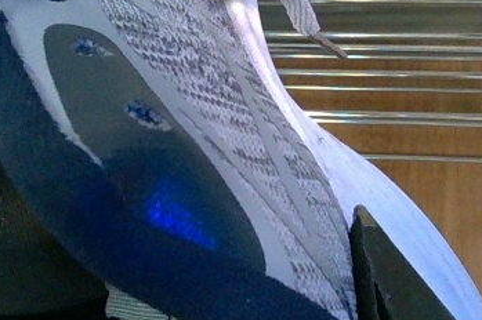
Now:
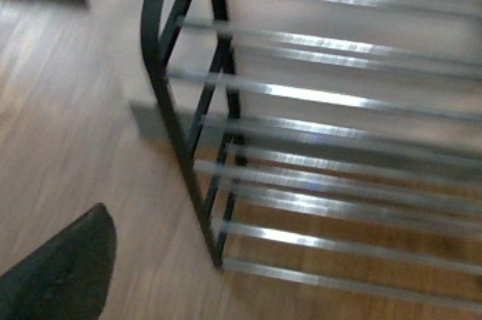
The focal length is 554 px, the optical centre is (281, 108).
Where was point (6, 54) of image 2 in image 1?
out of view
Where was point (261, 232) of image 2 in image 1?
hidden
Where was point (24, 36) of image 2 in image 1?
out of view
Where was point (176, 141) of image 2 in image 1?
hidden
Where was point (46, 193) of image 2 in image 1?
hidden
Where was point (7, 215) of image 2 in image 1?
hidden
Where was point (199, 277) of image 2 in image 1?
hidden
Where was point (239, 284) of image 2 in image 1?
hidden
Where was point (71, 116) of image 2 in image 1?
hidden
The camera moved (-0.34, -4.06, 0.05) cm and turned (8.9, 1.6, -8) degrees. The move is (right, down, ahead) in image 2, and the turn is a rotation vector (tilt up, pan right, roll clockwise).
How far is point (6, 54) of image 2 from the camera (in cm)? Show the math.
Match in image 1: out of view, so can't triangulate
Depth ≈ 111.1 cm
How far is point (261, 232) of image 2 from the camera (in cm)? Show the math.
Match in image 1: hidden, so can't triangulate
Depth ≈ 86.8 cm
